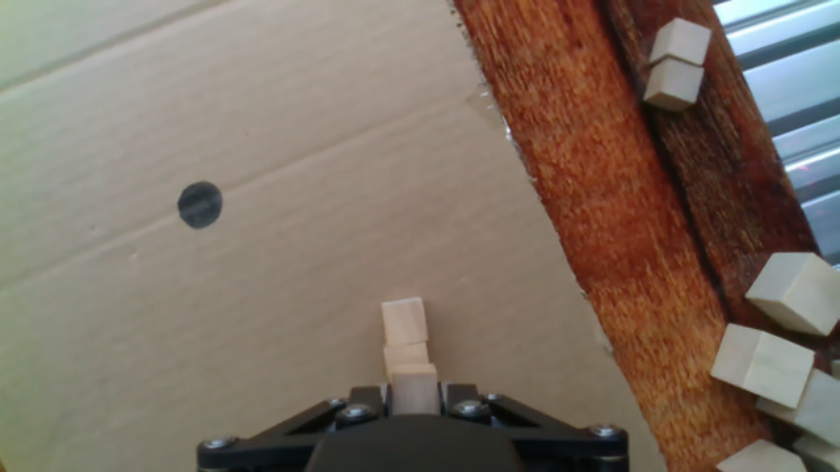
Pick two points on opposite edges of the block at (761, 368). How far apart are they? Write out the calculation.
Real span ~ 3.0 cm
Opposite edges: (752, 392), (774, 336)
Span in the image = sqrt((774 - 752)**2 + (392 - 336)**2) = 60 px
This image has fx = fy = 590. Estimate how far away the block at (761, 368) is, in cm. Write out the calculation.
Depth = focal length * real span / span in the image = 590 * 3.0 / 60 = 29.5 cm
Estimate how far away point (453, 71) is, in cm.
30.7
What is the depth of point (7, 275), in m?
0.284
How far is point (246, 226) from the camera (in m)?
0.293
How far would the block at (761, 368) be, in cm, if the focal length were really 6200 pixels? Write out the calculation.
Depth = focal length * real span / span in the image = 6200 * 3.0 / 60 = 310.0 cm
